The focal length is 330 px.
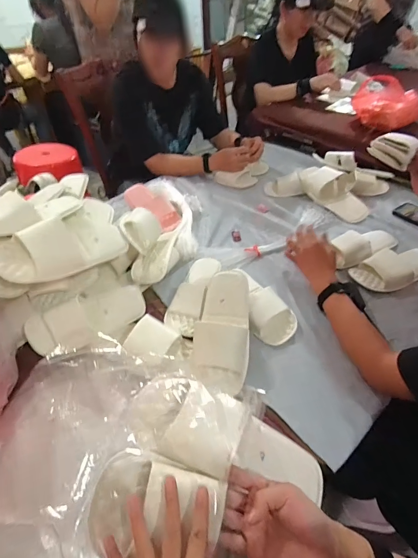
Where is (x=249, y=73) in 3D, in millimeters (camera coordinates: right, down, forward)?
(203, -1021, 1620)

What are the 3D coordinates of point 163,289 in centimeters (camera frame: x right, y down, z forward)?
(-11.1, 2.6, 79.0)

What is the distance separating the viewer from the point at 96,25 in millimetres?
1352

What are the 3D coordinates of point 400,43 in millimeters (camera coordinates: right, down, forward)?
(928, -1140, 1581)

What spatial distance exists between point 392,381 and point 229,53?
168.5cm

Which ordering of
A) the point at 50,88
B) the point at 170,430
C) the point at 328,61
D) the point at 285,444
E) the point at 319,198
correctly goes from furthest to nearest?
the point at 50,88
the point at 328,61
the point at 319,198
the point at 285,444
the point at 170,430

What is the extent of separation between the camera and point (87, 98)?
136.8 cm

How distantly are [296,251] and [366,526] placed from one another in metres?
0.74

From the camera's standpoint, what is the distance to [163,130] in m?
1.22

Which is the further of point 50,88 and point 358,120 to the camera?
point 50,88

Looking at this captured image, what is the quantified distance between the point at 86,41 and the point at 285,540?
1.82m

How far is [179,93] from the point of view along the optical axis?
1.17 meters

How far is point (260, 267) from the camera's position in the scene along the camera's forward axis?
32.28 inches

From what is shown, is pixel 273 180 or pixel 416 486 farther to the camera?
pixel 273 180

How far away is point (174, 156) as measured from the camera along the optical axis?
1107 mm

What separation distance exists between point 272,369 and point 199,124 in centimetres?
102.3

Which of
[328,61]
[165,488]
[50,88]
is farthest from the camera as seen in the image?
[50,88]

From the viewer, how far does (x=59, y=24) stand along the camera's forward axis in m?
1.84

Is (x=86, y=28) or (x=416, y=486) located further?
(x=86, y=28)

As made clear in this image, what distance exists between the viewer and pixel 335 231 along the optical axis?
866mm

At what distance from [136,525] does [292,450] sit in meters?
0.23

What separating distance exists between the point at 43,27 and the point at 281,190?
184.7cm

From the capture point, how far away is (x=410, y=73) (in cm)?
159.6
